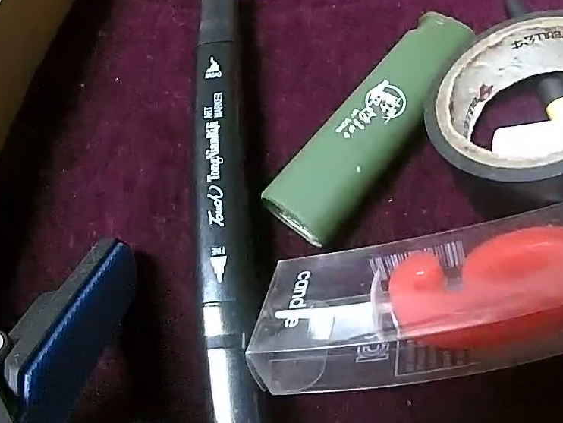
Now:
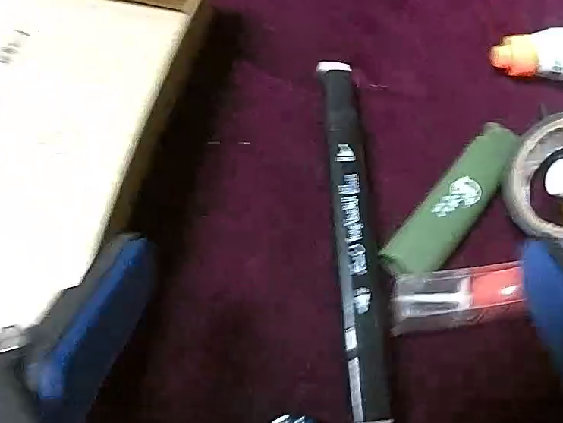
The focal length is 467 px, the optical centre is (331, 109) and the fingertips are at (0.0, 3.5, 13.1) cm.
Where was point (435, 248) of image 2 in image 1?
[338, 180]
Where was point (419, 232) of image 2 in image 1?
[315, 160]
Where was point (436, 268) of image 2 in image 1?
[342, 212]
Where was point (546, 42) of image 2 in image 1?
out of view
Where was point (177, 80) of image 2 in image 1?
[42, 22]
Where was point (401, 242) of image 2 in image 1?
[290, 178]
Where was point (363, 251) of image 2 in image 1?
[221, 194]
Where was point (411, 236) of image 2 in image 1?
[304, 167]
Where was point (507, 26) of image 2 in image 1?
out of view
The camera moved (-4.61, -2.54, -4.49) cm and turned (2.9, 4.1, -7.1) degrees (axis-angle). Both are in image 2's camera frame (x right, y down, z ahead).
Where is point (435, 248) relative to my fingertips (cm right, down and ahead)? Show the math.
In image 1: (338, 180)
Lens distortion: small
Without the rotation = (338, 180) rotated by (-2.9, -4.1, 7.1) degrees = (294, 203)
Disparity in x = 294 - 435 = -141 px
Pixels from centre = 294 - 331 = -37 px
Depth = (focal length × move right - pixels from centre × move ahead) / disparity = (467 × (-4.61) - (-37) × (-4.49)) / (-141) = (-2152.87 - 166.13) / (-141) = -2319 / (-141) = 16.4 cm
Right of the camera ≈ 3.9 cm
Down from the camera ≈ 5.2 cm
Offset = (right, down, depth) - fingertips = (3.9, 5.2, 16.4) - (0.0, 3.5, 13.1) = (3.9, 1.7, 3.3) cm
Between the fingers? no
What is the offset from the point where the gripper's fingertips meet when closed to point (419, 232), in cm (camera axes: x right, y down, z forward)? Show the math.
In image 1: (315, 160)
Lens distortion: small
Without the rotation = (315, 160) rotated by (-2.9, -4.1, 7.1) degrees = (274, 180)
Disparity in x = 274 - 419 = -145 px
Pixels from centre = 274 - 331 = -57 px
Depth = (focal length × move right - pixels from centre × move ahead) / disparity = (467 × (-4.61) - (-57) × (-4.49)) / (-145) = (-2152.87 - 255.93) / (-145) = -2408.8 / (-145) = 16.6 cm
Right of the camera = (x - centre x) × depth / focal length = (419 - 331) × 16.6 / 467 = 3.1 cm
Down from the camera = (y - centre y) × depth / focal length = (232 - 109) × 16.6 / 467 = 4.4 cm
Offset = (right, down, depth) - fingertips = (3.1, 4.4, 16.6) - (0.0, 3.5, 13.1) = (3.1, 0.9, 3.5) cm
Between the fingers? no
